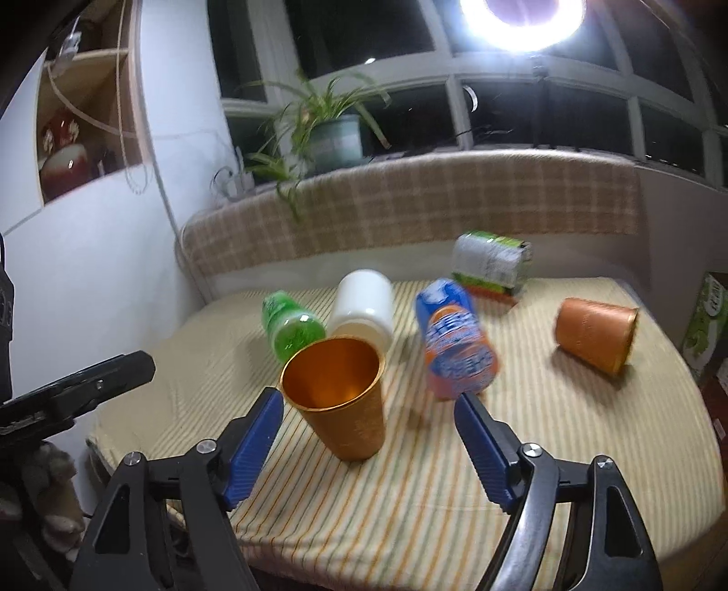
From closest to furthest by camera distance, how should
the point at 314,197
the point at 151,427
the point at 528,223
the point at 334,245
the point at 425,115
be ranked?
the point at 151,427 < the point at 528,223 < the point at 314,197 < the point at 334,245 < the point at 425,115

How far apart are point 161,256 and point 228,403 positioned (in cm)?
44.8

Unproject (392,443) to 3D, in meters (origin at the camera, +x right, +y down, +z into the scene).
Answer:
(0.023, 0.109, 0.217)

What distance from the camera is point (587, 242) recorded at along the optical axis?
35.0cm

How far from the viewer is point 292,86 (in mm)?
908

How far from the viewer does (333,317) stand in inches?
11.26

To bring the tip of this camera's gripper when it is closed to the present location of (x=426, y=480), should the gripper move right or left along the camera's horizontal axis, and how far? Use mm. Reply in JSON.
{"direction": "right", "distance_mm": 44}

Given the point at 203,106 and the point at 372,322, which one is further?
the point at 203,106

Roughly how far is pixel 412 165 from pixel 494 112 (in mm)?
887

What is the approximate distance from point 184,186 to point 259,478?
69.3cm

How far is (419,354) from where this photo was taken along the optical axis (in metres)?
0.306

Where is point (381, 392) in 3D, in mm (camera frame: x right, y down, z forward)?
(11, 53, 187)

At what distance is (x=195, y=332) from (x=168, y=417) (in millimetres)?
233

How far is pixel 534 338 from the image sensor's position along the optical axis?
27.9 cm

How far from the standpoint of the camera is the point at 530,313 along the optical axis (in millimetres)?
318

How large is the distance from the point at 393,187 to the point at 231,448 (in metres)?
0.410

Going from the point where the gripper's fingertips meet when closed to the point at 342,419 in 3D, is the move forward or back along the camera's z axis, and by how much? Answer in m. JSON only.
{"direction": "forward", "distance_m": 0.040}

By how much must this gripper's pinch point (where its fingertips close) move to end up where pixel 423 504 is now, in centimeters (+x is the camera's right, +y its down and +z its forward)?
(4.0, 10.0, 3.5)

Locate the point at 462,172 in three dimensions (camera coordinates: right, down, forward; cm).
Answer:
(14.3, -20.9, 35.8)

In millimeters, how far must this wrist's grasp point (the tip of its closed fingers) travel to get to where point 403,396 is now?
142

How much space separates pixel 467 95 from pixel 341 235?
0.951m

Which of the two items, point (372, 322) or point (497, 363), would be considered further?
point (372, 322)

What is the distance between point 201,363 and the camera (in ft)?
1.239

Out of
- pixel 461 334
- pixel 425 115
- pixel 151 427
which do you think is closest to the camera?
pixel 461 334

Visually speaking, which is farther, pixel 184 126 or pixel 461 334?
pixel 184 126

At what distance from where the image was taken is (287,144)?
1.027 meters

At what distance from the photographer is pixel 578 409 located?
18.6cm
